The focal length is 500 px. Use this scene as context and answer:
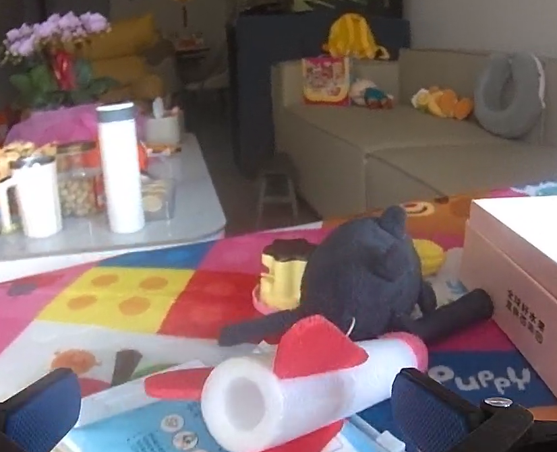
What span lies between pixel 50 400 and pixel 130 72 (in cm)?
277.1

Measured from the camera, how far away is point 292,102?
7.817 feet

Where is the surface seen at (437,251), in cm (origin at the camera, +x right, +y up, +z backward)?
(12.9, -2.0, -39.5)

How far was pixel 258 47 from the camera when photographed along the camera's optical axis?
251.0 centimetres

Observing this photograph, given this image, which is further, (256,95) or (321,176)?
(256,95)

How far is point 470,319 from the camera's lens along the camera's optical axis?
0.31m

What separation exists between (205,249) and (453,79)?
183.4cm

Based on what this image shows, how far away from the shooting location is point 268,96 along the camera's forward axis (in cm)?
258.6

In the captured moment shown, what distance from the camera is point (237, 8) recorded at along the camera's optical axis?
8.875 ft

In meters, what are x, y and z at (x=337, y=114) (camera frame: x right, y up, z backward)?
(0.240, 0.448, -1.985)

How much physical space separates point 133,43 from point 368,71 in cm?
133.9

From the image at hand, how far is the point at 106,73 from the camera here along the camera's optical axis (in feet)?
8.48

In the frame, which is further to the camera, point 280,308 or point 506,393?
point 280,308

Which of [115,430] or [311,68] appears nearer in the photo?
[115,430]

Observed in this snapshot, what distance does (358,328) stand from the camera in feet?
0.94

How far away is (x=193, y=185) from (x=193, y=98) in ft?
10.71

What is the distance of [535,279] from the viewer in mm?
268

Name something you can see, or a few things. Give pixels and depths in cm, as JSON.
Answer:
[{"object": "wipes pack", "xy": [157, 446], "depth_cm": 16.8}, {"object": "rocket", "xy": [304, 383], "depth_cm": 14.7}]
